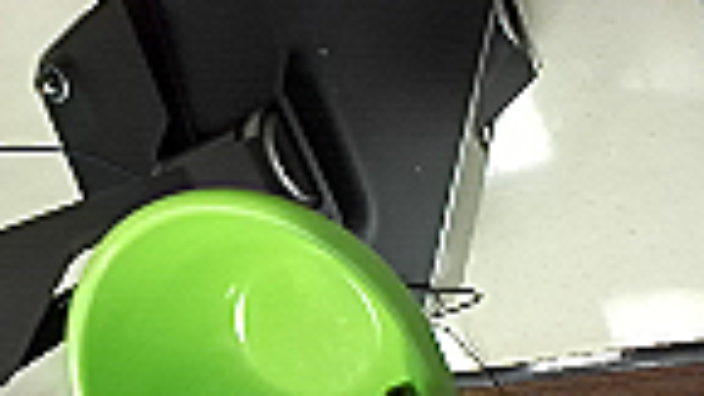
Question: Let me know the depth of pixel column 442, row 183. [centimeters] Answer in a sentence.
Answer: Pixel column 442, row 183 is at a depth of 45.5 centimeters.

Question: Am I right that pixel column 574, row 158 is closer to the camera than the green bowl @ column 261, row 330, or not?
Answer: nope

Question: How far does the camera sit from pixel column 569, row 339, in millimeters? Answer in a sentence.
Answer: From the lens, pixel column 569, row 339 is about 787 millimeters away.

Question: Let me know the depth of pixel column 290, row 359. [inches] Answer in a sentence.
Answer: The estimated depth of pixel column 290, row 359 from the camera is 6.9 inches.

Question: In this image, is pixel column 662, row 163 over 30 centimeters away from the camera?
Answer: yep

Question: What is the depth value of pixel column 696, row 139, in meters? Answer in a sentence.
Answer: The camera sees pixel column 696, row 139 at a depth of 0.649 meters.

